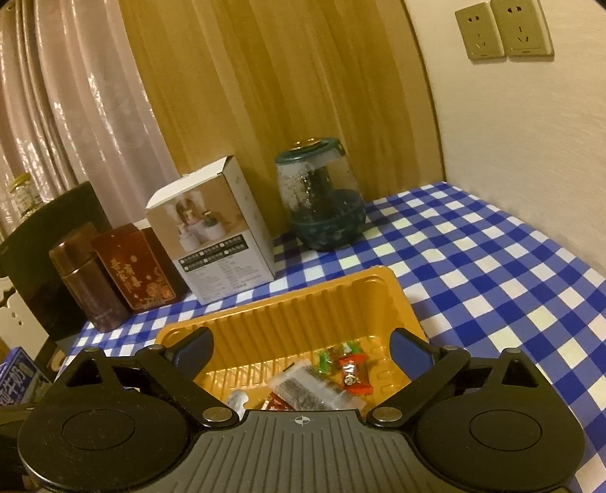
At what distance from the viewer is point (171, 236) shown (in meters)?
0.393

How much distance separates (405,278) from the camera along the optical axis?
0.354m

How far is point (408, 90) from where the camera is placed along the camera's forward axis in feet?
1.568

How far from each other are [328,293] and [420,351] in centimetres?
18.8

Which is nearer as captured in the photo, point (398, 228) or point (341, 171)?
point (341, 171)

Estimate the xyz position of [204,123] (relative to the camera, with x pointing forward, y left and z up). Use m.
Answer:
(0.455, 0.172, 0.217)

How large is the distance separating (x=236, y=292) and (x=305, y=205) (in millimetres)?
173

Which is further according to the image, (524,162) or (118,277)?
(118,277)

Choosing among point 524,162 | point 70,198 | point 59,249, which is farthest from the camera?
point 70,198

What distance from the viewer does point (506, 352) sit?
0.240ft

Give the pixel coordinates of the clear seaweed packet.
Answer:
[308, 388]

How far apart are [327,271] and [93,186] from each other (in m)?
1.444

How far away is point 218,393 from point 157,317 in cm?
24.1

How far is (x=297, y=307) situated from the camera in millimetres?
289

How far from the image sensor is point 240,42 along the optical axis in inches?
15.77

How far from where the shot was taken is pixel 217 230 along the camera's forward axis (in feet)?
1.298

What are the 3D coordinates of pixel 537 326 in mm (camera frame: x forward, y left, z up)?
(214, -239, -77)

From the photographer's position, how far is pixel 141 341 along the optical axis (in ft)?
1.332
